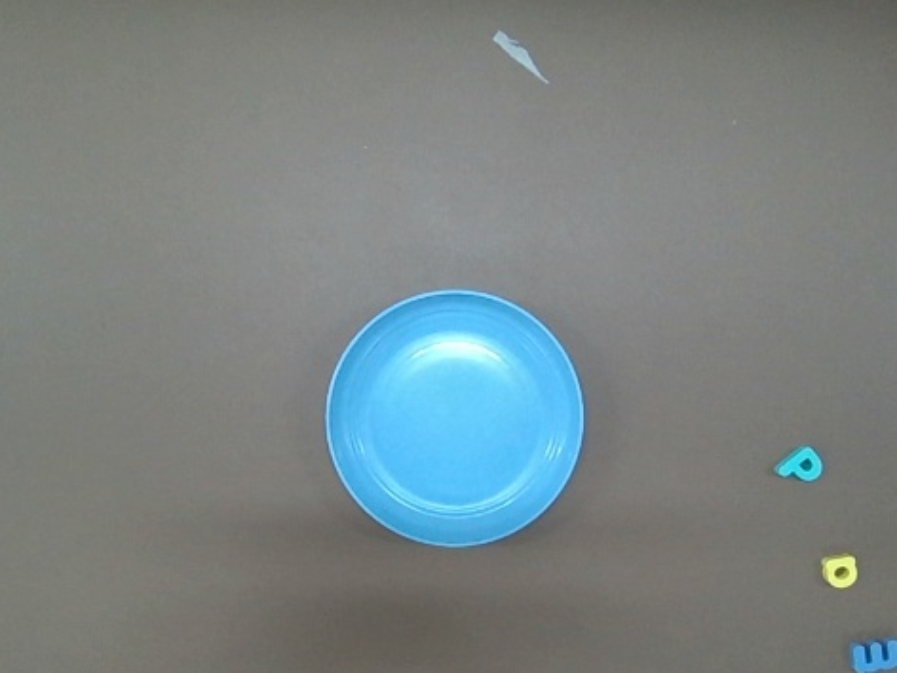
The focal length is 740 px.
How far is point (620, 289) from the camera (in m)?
0.575
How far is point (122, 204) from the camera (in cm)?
57.8
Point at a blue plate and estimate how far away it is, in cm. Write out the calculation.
Location: (455, 417)
Opposite edges: (325, 419), (584, 419)
Span in pixels = 584 - 325 = 259 px
True span ≈ 19.8 cm
Depth = focal length * true span / span in pixels = 740 * 19.8 / 259 = 56.6 cm
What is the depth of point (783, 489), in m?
0.588
